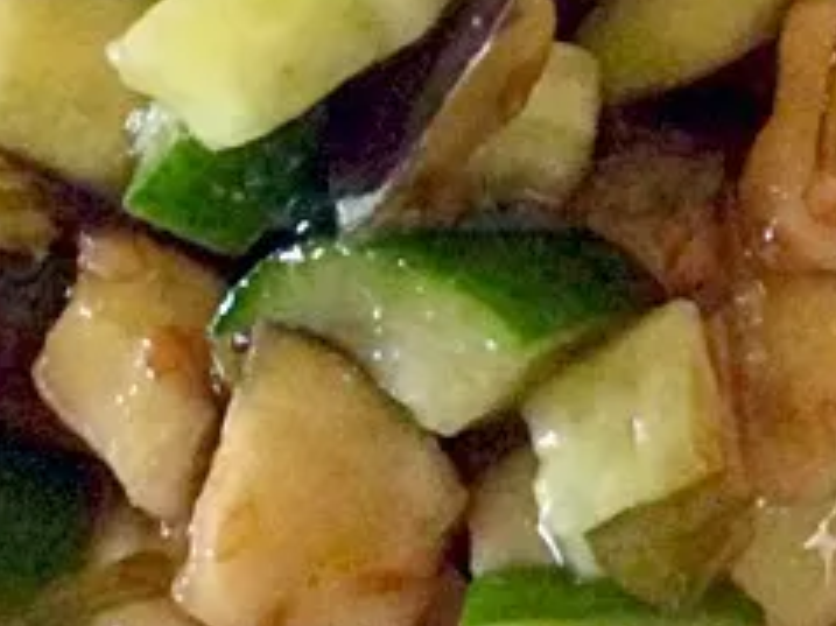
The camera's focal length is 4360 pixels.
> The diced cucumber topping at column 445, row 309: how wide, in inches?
0.4 inches
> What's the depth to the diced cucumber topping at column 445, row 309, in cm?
19.7 centimeters
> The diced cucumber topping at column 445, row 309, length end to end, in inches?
0.8 inches
